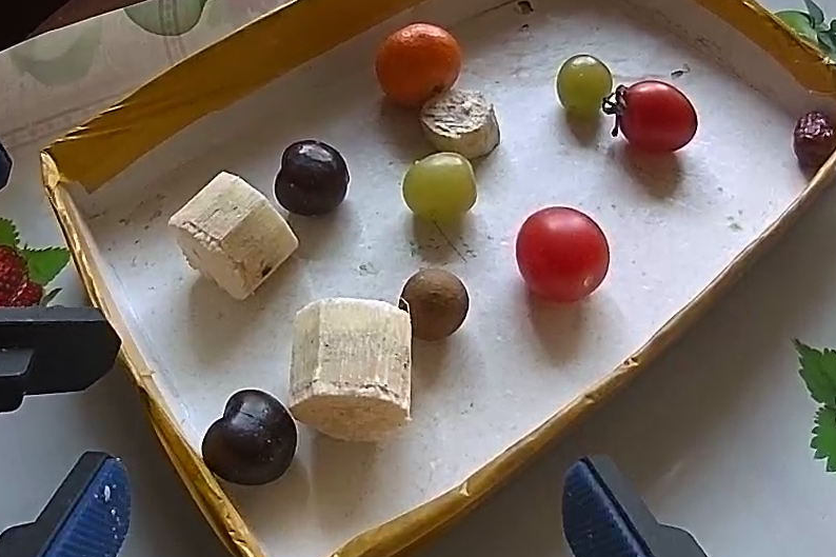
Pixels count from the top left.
Operator: To keep the red cherry tomato at (562, 252) in view, which half of the photo should you cover, the right or left?
Robot: Left
Operator: If this photo were flipped top-to-bottom, on which side would the red cherry tomato at (562, 252) appear, right or left?
Robot: Right
